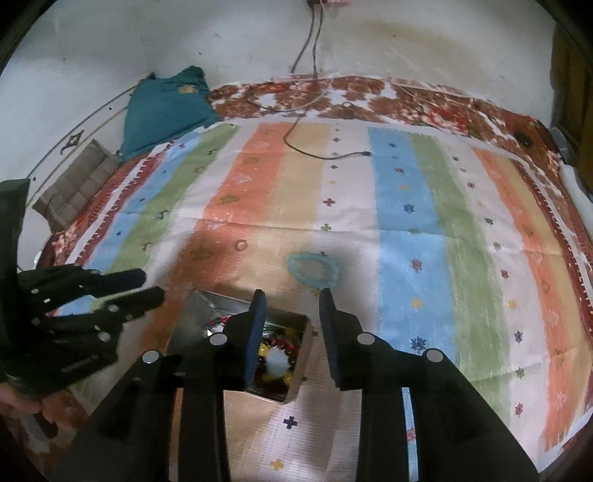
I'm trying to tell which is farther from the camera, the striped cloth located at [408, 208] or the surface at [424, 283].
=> the striped cloth located at [408, 208]
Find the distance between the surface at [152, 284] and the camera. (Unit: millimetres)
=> 317 mm
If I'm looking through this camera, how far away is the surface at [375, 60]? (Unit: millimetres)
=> 649 mm
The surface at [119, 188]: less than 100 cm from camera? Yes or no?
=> yes
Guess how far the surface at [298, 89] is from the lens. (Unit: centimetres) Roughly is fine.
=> 75 cm
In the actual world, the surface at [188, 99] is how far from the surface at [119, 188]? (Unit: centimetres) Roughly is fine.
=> 44 cm
